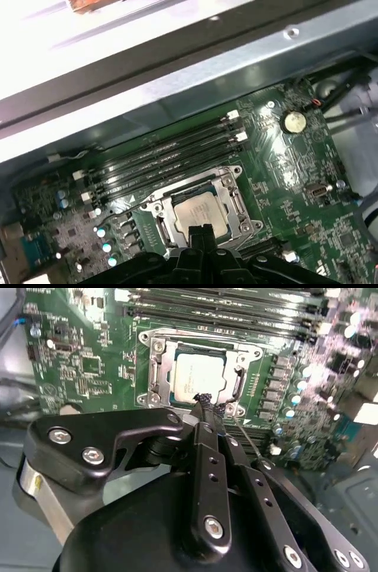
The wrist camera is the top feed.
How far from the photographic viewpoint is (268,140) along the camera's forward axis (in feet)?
0.73

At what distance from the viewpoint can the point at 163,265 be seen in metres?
0.10

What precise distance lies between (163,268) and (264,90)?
0.18 m

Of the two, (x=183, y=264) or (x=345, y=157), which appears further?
(x=345, y=157)

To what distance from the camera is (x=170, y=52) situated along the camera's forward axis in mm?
72

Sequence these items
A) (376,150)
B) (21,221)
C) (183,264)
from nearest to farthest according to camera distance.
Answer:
(183,264)
(21,221)
(376,150)

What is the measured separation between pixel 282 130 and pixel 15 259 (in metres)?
0.26

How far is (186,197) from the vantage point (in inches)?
8.57

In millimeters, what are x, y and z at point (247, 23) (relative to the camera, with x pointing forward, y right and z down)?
(72, 19, -37)

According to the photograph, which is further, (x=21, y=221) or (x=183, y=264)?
(x=21, y=221)

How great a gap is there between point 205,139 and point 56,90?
0.16 meters

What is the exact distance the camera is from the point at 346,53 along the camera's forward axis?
0.21 metres

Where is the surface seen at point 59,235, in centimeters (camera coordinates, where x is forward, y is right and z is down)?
(22.3, -12.3, 8.7)

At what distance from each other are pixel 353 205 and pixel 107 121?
0.803 ft

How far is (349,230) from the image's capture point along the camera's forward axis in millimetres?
221

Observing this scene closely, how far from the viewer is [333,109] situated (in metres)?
0.24

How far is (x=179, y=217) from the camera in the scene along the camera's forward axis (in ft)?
0.70

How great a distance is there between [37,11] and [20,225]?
214mm

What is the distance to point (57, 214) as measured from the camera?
22.2cm

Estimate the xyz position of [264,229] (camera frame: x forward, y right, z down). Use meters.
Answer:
(0.222, 0.073, 0.080)

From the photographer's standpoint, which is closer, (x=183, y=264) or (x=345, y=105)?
(x=183, y=264)

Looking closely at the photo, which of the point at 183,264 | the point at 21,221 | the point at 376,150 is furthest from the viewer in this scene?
the point at 376,150

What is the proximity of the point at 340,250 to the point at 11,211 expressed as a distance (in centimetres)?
30.9
